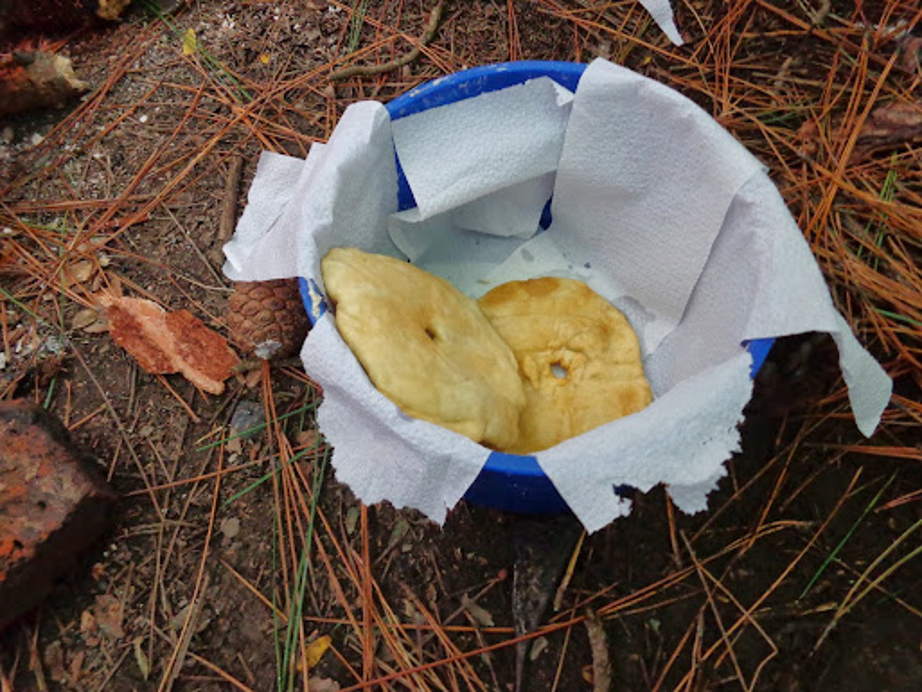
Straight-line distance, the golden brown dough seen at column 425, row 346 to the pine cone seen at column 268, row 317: 12.3 cm.
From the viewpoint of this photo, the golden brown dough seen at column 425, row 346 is 52.9 cm away.
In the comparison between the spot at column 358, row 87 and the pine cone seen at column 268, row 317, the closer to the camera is the pine cone seen at column 268, row 317.
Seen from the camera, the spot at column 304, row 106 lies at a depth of 71.7 cm.
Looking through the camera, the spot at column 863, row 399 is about 52.2 cm away.
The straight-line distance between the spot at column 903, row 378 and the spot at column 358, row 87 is 41.0 cm.
